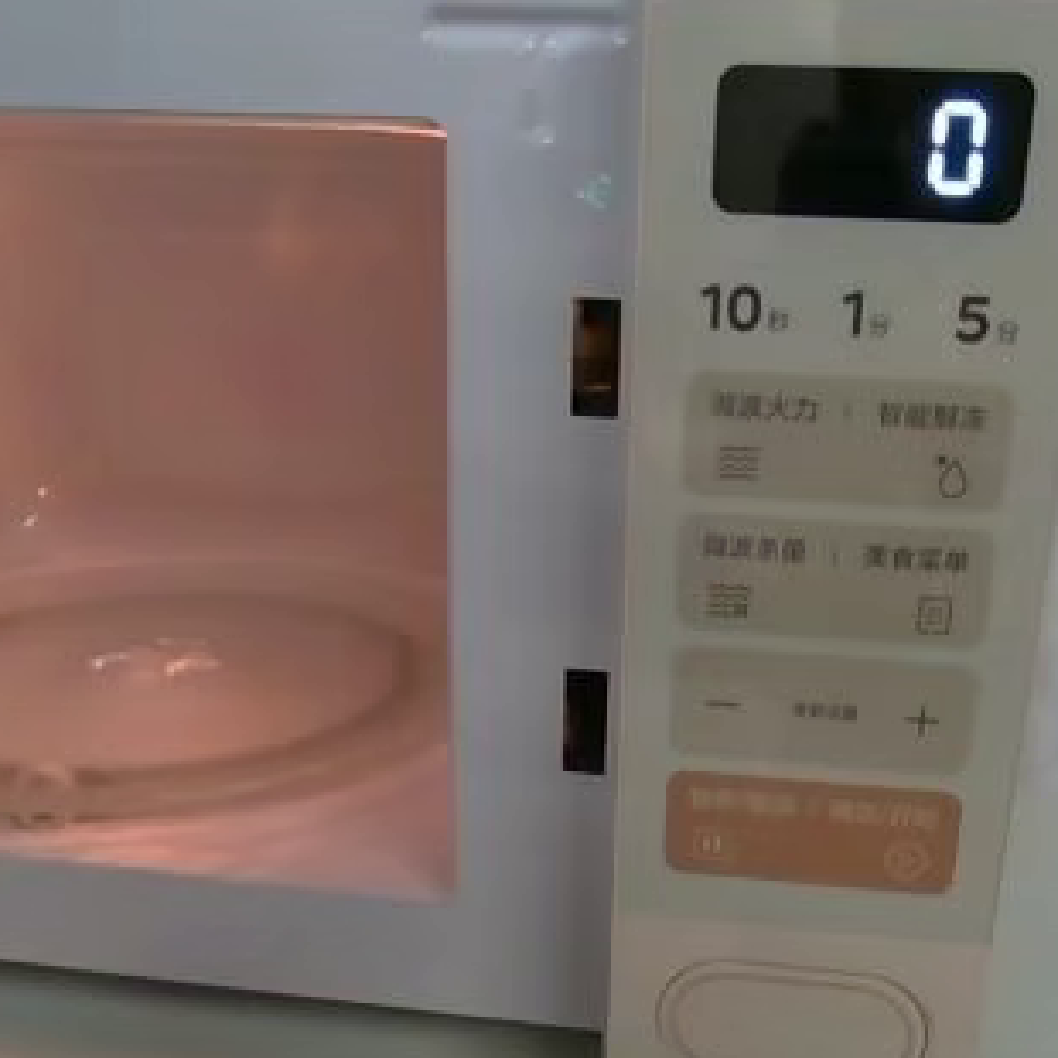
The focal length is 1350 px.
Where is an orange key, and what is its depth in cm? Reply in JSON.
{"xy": [813, 834], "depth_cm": 27.2}
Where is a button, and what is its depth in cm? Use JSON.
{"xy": [793, 1025], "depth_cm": 28.9}
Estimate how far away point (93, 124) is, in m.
0.245
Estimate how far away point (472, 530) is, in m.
0.261
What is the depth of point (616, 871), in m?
0.280
